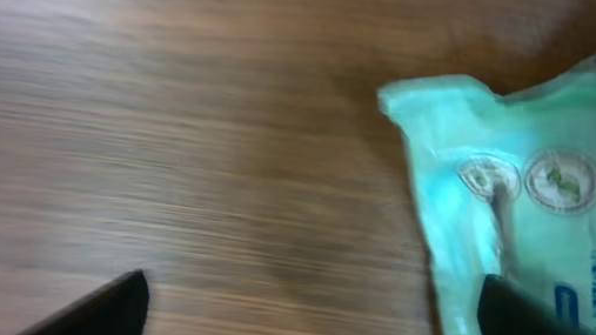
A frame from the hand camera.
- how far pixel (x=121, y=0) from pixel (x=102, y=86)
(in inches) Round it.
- 1 inch
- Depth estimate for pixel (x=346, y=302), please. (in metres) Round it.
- 0.14 metres
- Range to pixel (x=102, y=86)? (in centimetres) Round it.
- 12 centimetres
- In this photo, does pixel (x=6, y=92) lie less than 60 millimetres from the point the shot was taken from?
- No
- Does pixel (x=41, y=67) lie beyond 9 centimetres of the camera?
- Yes
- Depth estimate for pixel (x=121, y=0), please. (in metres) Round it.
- 0.11 metres
